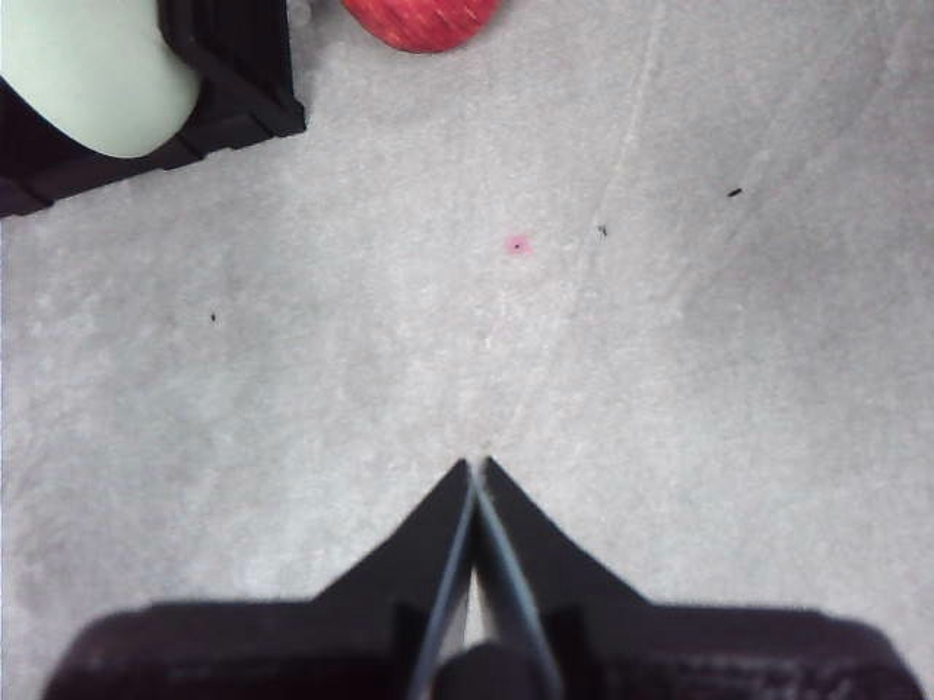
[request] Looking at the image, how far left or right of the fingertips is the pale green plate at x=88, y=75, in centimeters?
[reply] 13.7 centimeters to the left
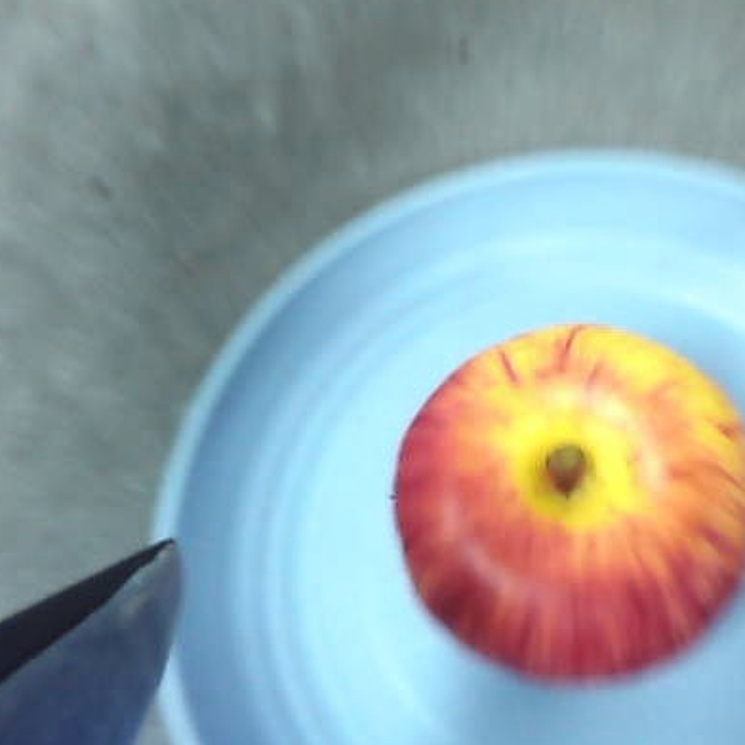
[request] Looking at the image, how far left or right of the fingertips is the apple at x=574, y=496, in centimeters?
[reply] 1.3 centimeters to the right
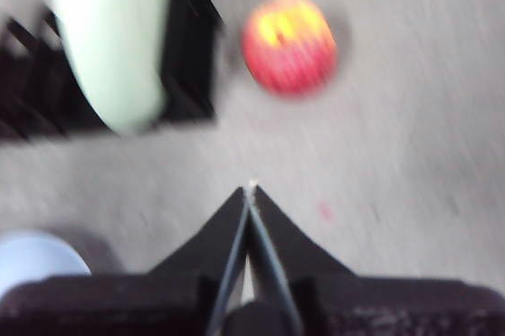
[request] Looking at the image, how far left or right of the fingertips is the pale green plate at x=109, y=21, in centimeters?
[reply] 8.6 centimeters to the left
